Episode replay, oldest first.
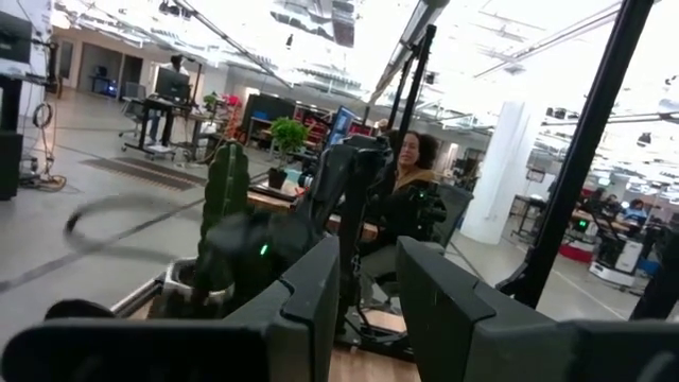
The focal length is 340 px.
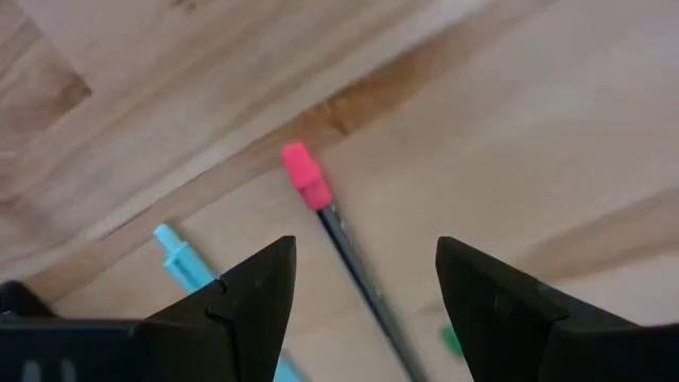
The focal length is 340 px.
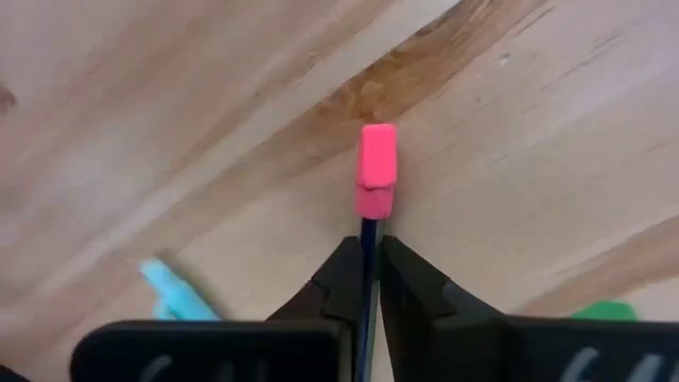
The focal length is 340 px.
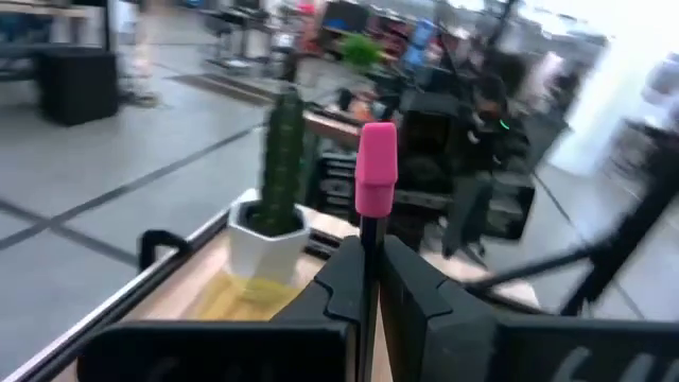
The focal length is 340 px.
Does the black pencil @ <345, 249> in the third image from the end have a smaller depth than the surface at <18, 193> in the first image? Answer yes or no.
Yes

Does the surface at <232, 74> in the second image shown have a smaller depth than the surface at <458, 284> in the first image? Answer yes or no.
No

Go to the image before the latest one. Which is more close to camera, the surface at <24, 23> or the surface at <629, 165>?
surface at <24, 23>

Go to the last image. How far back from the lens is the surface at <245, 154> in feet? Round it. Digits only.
11

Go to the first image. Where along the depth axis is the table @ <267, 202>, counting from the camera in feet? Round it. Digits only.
6

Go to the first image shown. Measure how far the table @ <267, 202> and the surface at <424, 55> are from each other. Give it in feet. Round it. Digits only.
3

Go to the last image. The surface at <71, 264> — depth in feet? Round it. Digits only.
5

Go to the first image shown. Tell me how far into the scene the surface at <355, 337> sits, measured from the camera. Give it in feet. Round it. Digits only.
2

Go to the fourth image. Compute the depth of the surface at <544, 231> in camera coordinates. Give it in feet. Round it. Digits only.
10

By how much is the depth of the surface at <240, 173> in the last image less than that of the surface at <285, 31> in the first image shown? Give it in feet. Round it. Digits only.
7

